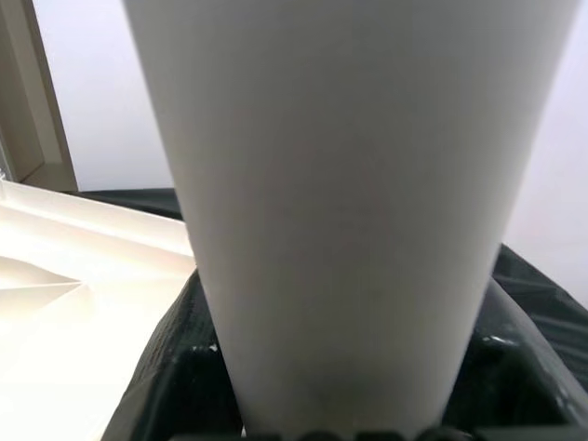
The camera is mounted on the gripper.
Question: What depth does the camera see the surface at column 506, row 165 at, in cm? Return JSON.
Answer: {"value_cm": 5.0}

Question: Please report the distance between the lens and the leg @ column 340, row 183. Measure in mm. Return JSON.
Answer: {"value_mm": 47}

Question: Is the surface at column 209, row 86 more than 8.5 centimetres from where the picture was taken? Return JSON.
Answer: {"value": false}

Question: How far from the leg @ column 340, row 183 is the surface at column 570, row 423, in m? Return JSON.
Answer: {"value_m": 0.052}

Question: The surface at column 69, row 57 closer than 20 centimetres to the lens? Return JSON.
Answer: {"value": false}

